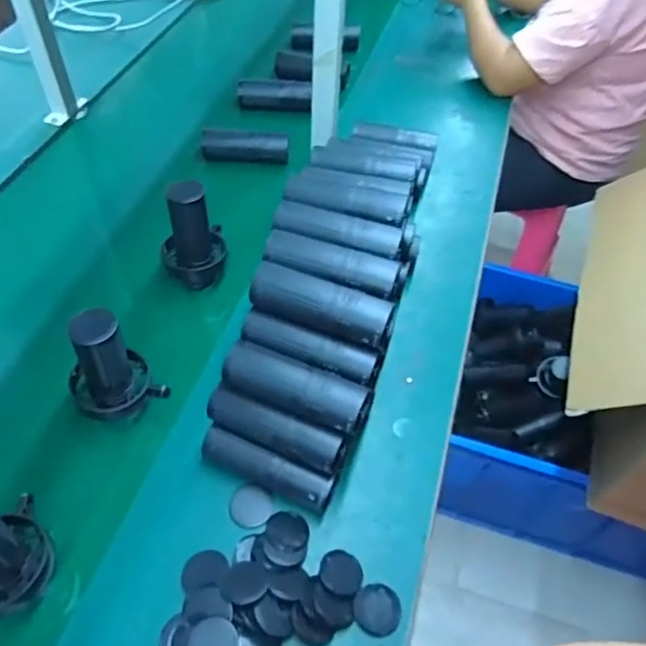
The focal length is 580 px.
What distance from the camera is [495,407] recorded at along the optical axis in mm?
1341

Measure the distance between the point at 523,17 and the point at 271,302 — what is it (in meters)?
1.253

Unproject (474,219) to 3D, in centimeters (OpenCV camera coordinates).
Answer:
(28.0, -19.1, 106.4)

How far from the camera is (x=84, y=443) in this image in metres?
0.750

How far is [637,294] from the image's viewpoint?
951 mm

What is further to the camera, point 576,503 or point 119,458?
point 576,503

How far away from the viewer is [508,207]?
163.0 centimetres

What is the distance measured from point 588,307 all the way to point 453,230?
269 millimetres

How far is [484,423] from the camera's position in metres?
1.301

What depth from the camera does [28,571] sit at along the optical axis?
1.967ft

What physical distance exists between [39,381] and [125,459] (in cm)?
15.9

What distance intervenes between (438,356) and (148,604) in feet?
1.614

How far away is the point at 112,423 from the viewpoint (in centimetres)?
75.3

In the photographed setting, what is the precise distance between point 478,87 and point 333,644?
3.851 feet

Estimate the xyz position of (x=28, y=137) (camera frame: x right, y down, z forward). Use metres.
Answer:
(-0.628, -0.395, 1.232)

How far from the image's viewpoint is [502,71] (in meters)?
1.254

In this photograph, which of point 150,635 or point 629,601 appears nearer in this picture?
point 150,635

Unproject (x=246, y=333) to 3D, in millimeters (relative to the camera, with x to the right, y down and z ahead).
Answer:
(-89, 12, 674)

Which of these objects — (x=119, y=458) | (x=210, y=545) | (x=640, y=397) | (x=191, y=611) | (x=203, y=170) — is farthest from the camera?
(x=203, y=170)

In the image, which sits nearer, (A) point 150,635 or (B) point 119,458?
(A) point 150,635

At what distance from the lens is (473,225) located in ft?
3.461

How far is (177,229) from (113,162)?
0.597m

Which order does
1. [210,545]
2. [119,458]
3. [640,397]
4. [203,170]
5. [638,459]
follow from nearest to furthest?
[210,545] < [119,458] < [640,397] < [638,459] < [203,170]
